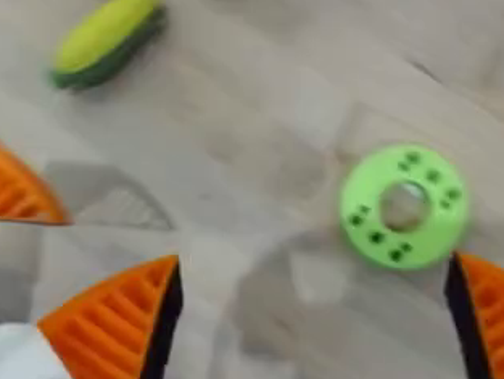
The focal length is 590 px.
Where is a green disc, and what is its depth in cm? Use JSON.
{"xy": [404, 205], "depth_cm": 42.7}
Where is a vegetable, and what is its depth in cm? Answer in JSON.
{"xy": [107, 39], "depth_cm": 40.3}
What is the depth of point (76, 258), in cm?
43.8
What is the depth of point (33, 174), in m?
0.27
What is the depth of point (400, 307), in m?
0.43
